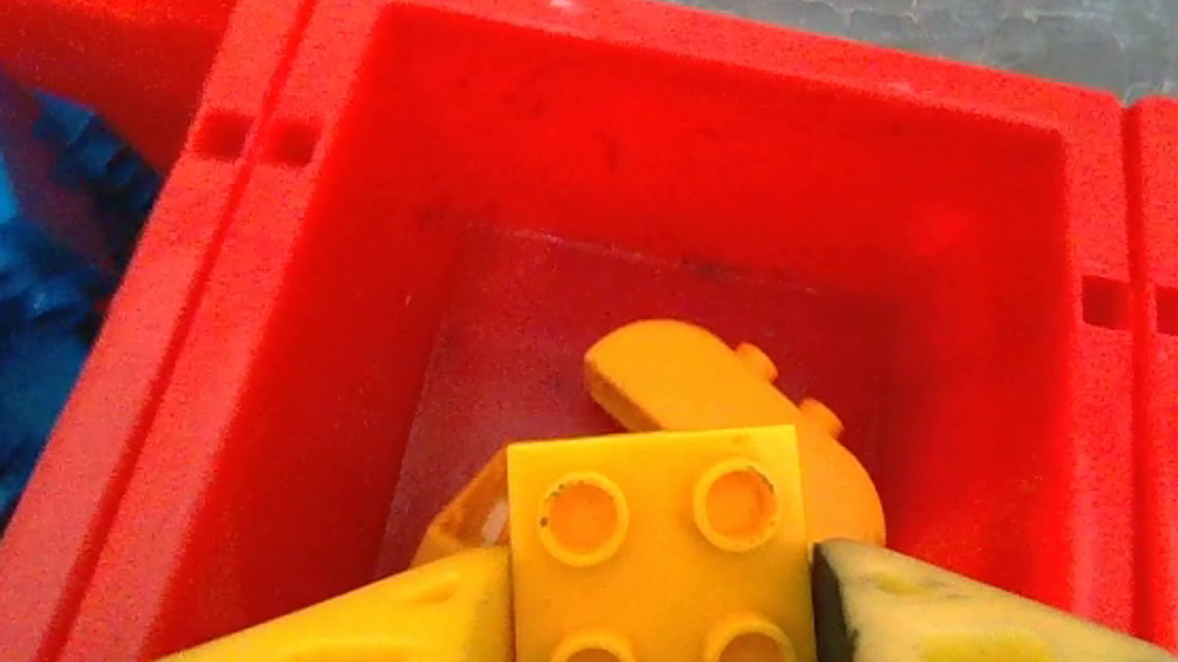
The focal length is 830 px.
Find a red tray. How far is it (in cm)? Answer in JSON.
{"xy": [519, 166], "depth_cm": 15.7}
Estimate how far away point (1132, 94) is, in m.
0.219
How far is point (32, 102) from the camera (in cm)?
14.9
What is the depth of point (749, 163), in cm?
14.3
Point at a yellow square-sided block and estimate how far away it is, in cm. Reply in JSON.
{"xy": [660, 550], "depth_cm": 8.5}
